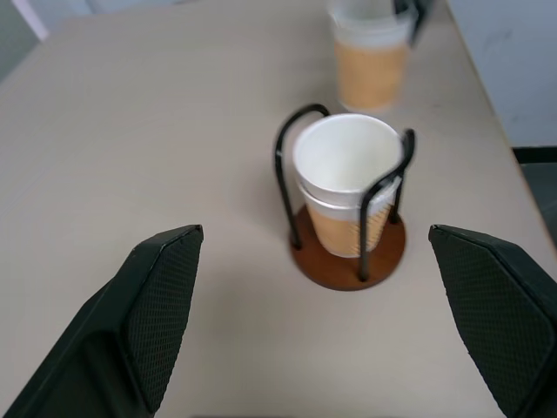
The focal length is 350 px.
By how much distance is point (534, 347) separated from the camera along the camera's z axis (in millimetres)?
61

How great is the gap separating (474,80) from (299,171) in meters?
0.306

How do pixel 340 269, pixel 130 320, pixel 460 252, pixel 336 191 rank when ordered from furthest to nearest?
pixel 340 269 → pixel 336 191 → pixel 460 252 → pixel 130 320

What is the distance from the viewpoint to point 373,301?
0.276 m

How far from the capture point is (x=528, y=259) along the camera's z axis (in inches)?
2.82

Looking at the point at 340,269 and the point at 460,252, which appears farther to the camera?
the point at 340,269

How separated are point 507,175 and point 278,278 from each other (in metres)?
0.241

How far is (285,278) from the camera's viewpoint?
0.299 m

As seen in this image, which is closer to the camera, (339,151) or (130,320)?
(130,320)

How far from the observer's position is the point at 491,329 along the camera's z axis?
0.074 meters

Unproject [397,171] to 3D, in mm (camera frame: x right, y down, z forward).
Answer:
(71, -23, 205)

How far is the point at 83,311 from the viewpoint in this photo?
0.063 metres

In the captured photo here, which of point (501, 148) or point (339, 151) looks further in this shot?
point (501, 148)

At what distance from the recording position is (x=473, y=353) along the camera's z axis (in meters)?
0.081

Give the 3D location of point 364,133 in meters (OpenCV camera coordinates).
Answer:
(0.061, -0.054, 0.246)

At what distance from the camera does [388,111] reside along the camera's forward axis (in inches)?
15.40

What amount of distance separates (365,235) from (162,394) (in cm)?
18.2

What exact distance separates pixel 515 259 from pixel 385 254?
0.725 feet

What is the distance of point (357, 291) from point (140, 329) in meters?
0.241

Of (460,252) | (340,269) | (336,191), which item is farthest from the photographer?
(340,269)

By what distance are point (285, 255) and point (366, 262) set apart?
0.257 ft

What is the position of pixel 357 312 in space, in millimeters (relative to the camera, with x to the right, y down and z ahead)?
(62, 82, 273)

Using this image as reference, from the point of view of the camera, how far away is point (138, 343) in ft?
0.207
